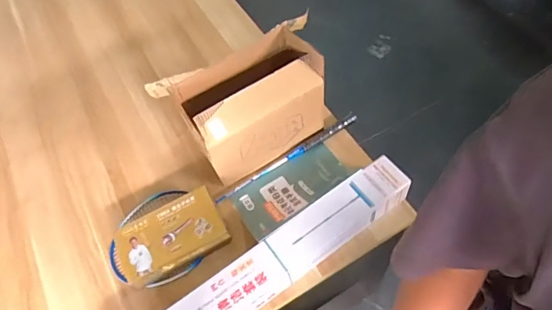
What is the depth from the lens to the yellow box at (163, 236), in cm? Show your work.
Edge pixels: (112, 268), (219, 212)
Real size across the line of sight ≈ 25.5 cm
Size in the image = √((219 - 112)² + (268 - 212)²) = 121 px
Focal length ≈ 420 px
Depth = focal length × real size / size in the image = 420 × 25.5 / 121 = 88.5 cm
